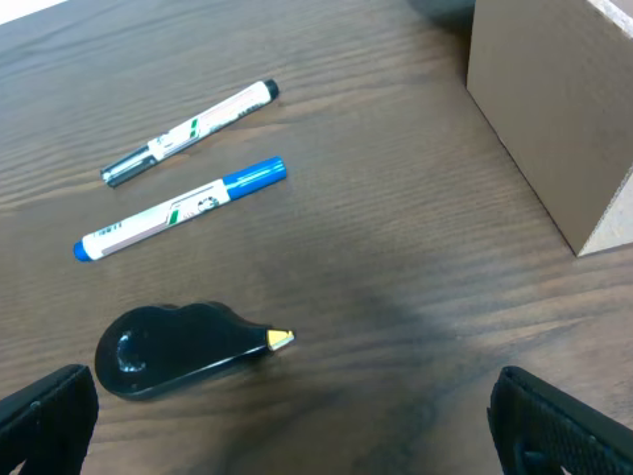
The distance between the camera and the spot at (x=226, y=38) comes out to 38 cm.
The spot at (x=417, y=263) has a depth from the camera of 22 cm.
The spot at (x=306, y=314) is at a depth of 21 cm.
